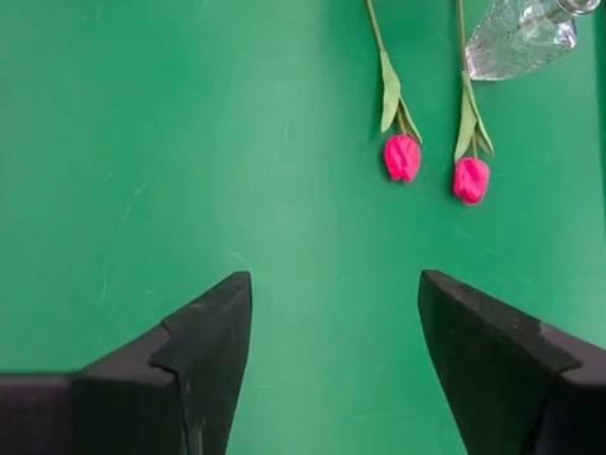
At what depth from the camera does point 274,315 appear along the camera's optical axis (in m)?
0.374

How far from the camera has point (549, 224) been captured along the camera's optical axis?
0.472 meters

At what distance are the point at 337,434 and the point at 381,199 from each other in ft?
0.750

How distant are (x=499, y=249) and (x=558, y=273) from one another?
7.9 cm

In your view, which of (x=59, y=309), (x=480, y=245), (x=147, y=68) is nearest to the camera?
(x=59, y=309)

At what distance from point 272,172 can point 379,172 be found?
0.375 feet

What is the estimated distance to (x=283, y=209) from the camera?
1.291 feet

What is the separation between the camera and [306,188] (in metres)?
0.404

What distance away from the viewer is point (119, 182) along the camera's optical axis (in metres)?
0.361

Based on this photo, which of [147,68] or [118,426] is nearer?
[118,426]

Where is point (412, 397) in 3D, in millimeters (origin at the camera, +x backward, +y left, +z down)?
(-394, -105, 163)

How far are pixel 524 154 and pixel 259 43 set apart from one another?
1.077 ft

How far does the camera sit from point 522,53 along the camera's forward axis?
415 mm

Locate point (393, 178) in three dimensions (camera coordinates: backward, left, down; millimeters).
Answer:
(-425, -93, -50)

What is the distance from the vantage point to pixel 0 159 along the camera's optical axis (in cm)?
34.2

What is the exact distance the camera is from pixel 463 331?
8.3 cm

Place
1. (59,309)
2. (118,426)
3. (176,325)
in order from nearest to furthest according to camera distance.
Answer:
1. (118,426)
2. (176,325)
3. (59,309)

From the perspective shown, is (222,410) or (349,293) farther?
(349,293)

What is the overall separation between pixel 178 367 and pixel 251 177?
34.0 cm

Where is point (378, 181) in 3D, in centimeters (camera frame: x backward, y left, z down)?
(-42.6, -7.8, -4.8)

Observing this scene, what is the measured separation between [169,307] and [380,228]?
8.53 inches

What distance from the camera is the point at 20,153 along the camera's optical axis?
346 millimetres
